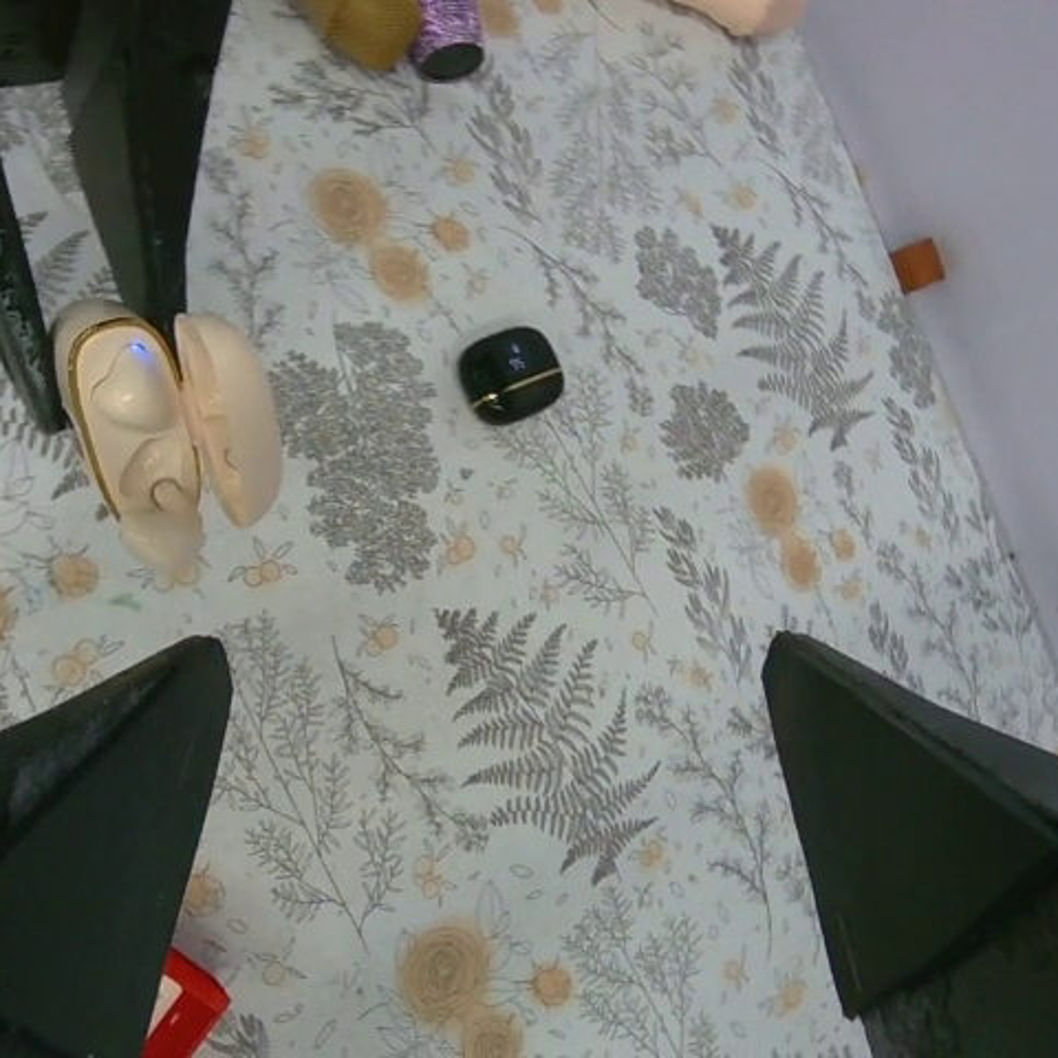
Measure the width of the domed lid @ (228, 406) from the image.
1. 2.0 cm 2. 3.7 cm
1
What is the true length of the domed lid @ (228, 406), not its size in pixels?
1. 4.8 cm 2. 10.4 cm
1
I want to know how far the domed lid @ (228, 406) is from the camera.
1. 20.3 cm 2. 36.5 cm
1
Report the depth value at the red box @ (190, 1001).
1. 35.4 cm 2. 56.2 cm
1
